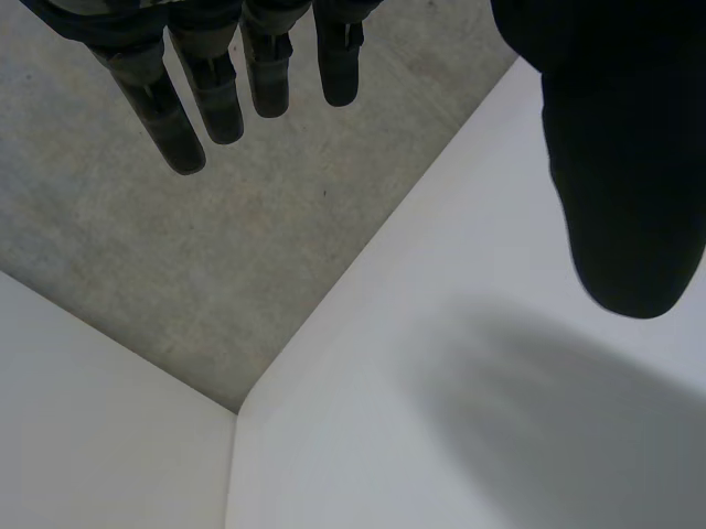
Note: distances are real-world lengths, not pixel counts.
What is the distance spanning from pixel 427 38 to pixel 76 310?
2.108ft

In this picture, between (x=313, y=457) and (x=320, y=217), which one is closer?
(x=313, y=457)

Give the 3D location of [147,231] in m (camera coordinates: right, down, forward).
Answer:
(-0.293, -0.051, 0.612)

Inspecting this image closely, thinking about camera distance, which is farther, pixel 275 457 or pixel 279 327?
pixel 279 327

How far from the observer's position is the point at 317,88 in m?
0.614

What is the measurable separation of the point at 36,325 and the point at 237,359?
0.266 metres

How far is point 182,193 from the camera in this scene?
61.0 centimetres

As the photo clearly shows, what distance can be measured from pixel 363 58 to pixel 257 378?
508 mm

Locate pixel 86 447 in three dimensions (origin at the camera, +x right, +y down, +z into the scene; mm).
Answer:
(-263, 177, 422)

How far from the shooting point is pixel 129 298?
62.5 centimetres

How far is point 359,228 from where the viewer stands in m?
0.669

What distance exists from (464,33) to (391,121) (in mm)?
171

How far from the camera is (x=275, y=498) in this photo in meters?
0.395

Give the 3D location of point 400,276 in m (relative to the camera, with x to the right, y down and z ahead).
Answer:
(0.052, 0.009, 0.484)

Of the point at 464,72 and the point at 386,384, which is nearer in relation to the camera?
the point at 386,384

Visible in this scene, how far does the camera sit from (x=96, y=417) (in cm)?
46.4

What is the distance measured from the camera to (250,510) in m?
0.420

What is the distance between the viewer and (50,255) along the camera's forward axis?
59.3 centimetres

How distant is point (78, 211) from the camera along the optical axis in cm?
58.8

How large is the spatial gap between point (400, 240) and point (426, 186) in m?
0.107

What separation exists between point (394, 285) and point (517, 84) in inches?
13.17
